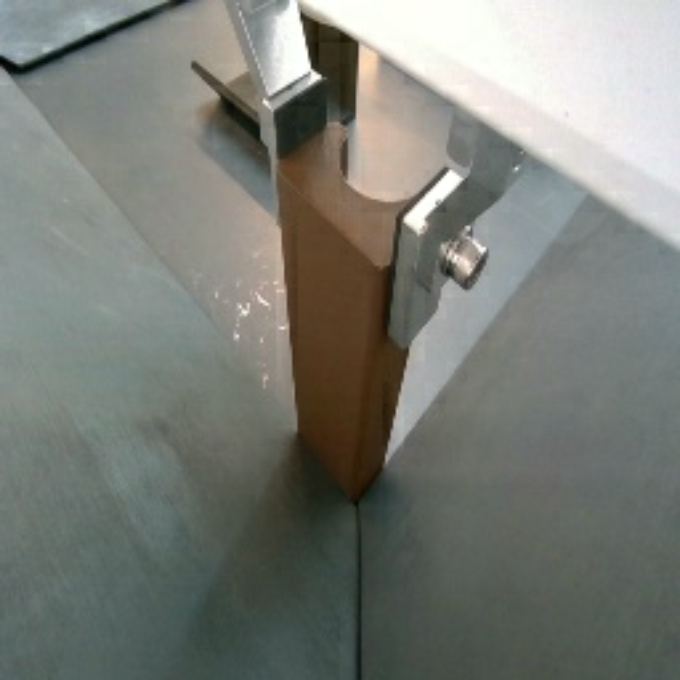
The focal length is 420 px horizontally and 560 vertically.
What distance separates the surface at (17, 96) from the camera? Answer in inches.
15.4 inches
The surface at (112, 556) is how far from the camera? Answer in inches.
5.1 inches
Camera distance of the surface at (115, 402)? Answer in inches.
7.0 inches
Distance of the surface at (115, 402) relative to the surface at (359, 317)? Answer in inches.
4.6 inches
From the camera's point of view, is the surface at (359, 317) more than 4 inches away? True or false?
true
